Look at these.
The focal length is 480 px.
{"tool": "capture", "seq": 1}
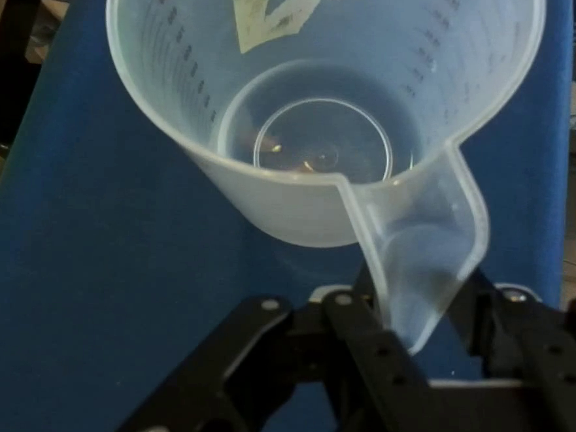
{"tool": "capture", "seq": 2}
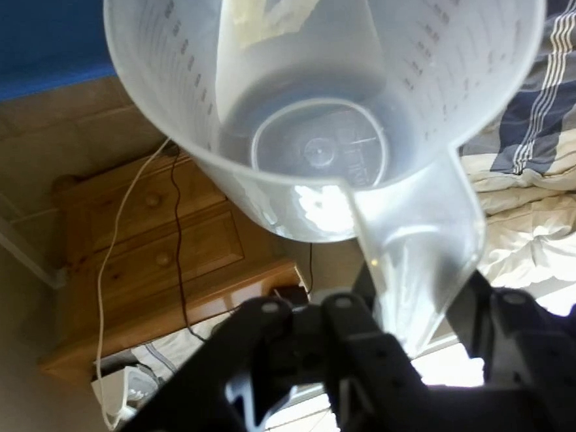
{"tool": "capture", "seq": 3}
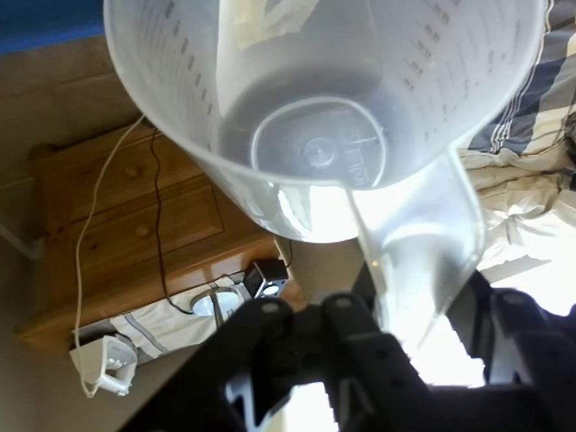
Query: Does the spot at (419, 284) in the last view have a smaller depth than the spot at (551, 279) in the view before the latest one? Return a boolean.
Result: True
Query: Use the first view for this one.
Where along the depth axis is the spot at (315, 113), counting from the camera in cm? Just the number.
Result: 25.7
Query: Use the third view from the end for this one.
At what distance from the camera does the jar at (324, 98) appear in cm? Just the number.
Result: 25.6
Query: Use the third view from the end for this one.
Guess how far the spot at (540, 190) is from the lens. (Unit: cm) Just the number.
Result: 29.6
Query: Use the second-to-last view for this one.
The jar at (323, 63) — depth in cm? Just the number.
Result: 24.0
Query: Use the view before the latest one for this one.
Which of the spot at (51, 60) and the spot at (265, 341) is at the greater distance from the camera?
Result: spot at (51, 60)
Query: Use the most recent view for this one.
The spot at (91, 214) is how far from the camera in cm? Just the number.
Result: 147.9
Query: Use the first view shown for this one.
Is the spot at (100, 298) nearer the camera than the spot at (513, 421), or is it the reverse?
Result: spot at (513, 421)
